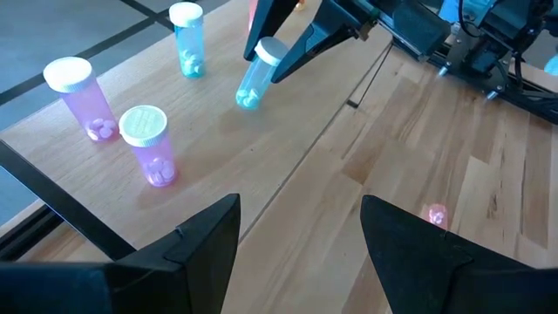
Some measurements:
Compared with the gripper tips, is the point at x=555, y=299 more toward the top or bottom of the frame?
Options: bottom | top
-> bottom
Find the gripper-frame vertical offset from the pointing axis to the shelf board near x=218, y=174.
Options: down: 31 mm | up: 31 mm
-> down: 31 mm
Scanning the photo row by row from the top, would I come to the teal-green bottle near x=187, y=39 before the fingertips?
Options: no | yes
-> yes
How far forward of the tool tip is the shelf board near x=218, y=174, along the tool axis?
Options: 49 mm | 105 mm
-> 105 mm
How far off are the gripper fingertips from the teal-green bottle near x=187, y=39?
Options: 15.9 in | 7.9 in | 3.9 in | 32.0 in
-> 7.9 in
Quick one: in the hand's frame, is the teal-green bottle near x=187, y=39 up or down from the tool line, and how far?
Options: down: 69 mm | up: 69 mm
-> up: 69 mm
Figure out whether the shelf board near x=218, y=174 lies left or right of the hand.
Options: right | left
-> left
